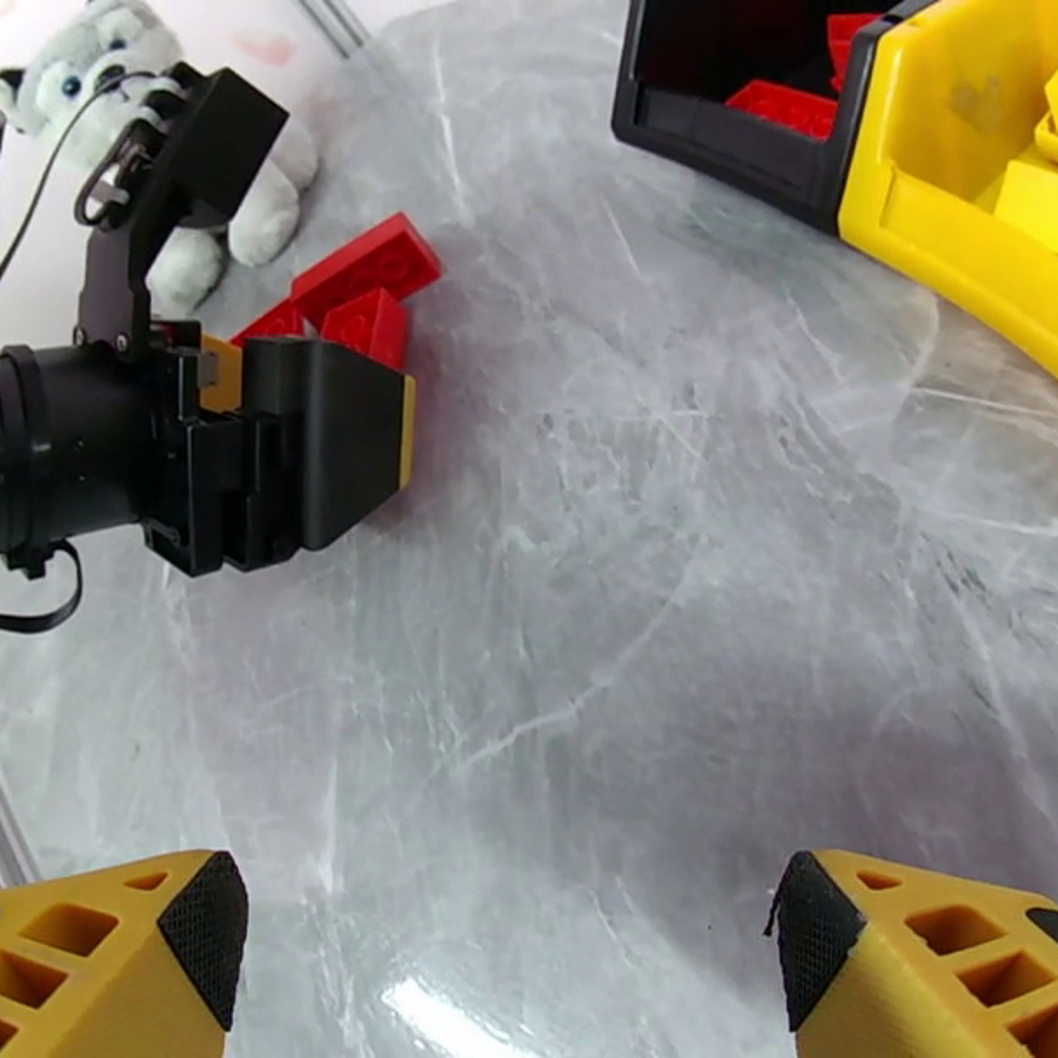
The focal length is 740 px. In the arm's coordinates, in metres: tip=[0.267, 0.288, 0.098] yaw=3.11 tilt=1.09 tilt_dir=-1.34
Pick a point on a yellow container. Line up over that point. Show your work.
Yellow container: pixel (956, 93)
Going straight down, the gripper lands at: (681, 906)
Offset right in the image ≈ 0.143 m
Offset up in the image ≈ 0.197 m
Image right, in the arm's axes = (cos(yaw), sin(yaw)) = (cos(3.11), sin(3.11)) = (-1.000, 0.032)
Image up, in the arm's axes = (-sin(yaw), cos(yaw)) = (-0.032, -1.000)
Move = offset right × image right + offset up × image up = 0.143 × (-1.000, 0.032) + 0.197 × (-0.032, -1.000) = (-0.149, -0.192) m
New position = tip + move = (0.267, 0.288) + (-0.149, -0.192) = (0.118, 0.096) m
Length of the move = √((-0.149)² + (-0.192)²) = 0.243 m
Lined up to begin with (within 0.02 m)? 0.243 ≥ 0.02, so no
